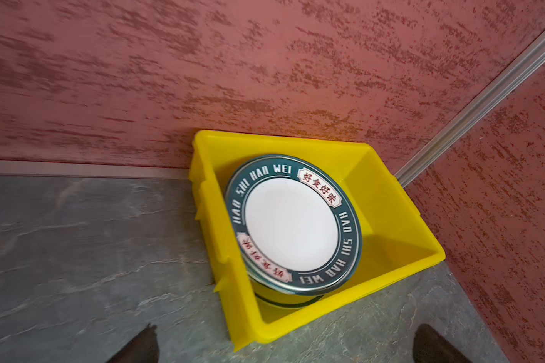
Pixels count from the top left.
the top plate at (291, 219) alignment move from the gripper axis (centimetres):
right 0.8 and down 10.8
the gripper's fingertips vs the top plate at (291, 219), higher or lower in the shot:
lower
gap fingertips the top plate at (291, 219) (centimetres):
26.8
